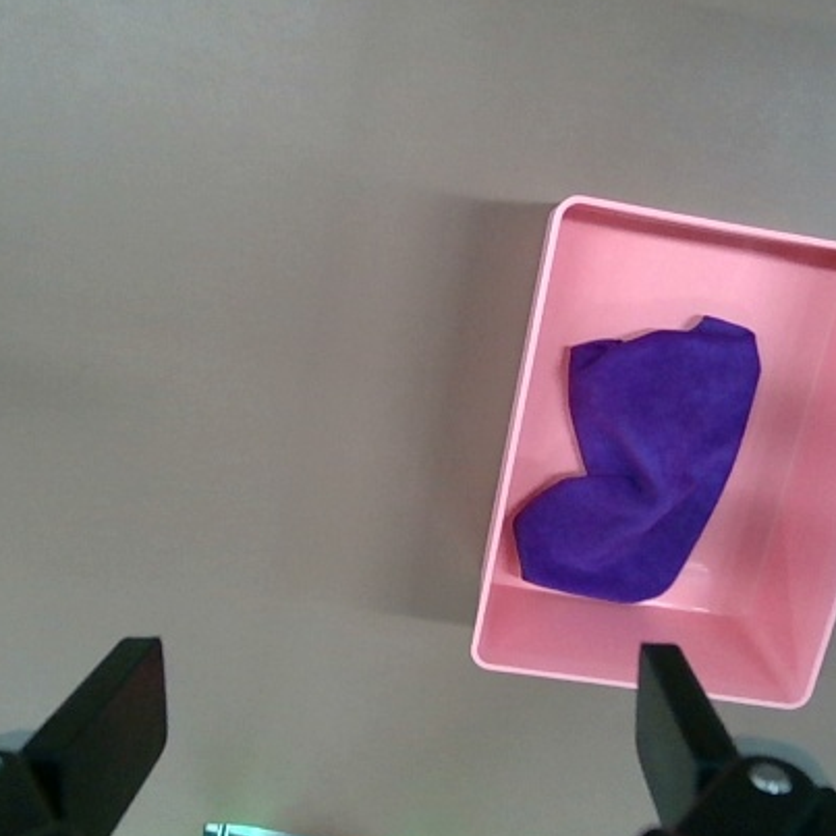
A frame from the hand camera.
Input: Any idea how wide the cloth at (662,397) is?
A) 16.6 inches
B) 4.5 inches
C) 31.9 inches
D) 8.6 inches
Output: B
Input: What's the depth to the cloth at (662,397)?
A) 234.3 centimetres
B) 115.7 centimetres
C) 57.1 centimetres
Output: C
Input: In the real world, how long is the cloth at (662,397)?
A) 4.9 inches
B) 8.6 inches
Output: B
